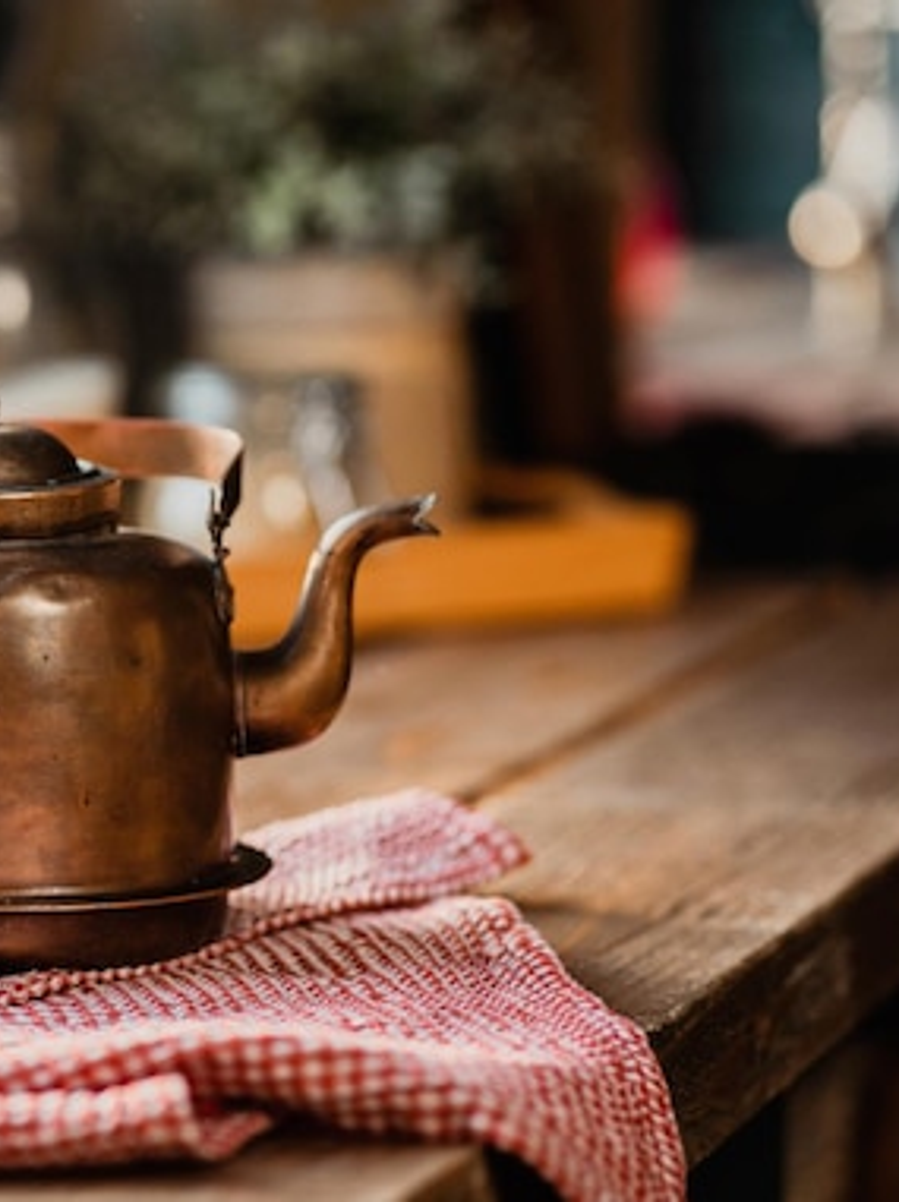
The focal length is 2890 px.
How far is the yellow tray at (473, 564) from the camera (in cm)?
198.1
